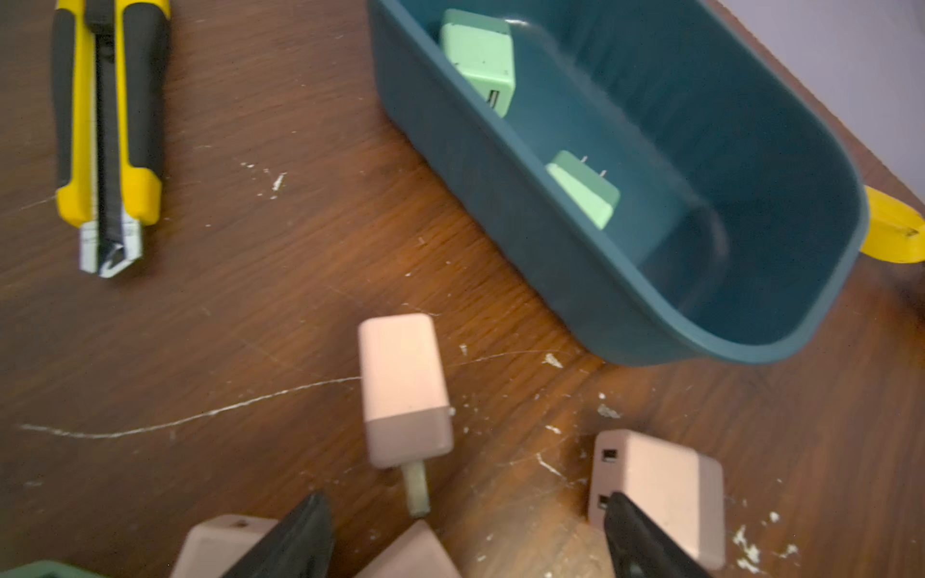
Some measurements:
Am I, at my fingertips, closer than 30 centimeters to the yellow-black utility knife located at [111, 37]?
Yes.
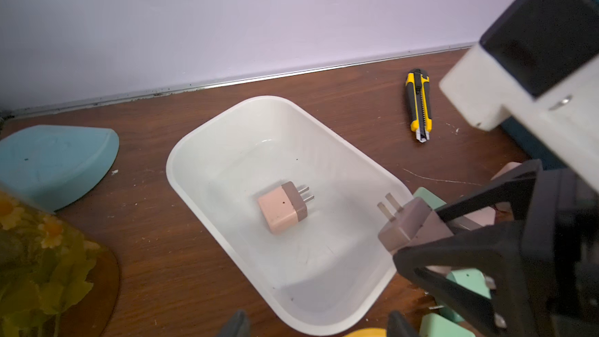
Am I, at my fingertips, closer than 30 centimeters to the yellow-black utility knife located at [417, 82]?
No.
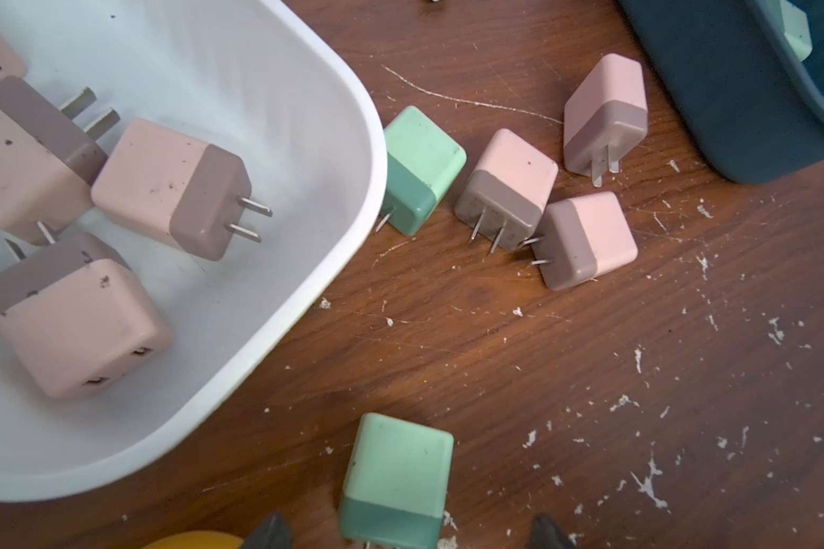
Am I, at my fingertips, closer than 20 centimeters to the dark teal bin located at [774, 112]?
No.
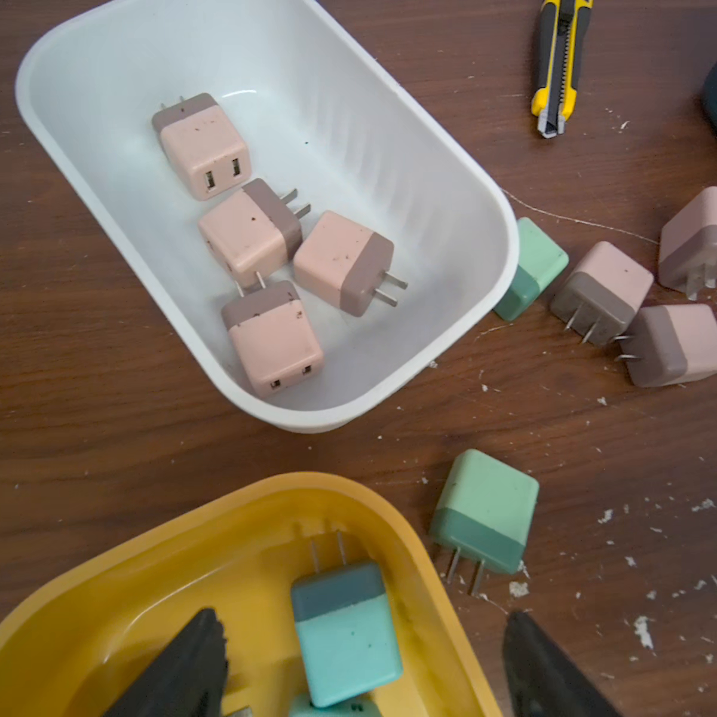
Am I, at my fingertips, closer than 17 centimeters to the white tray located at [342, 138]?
No.
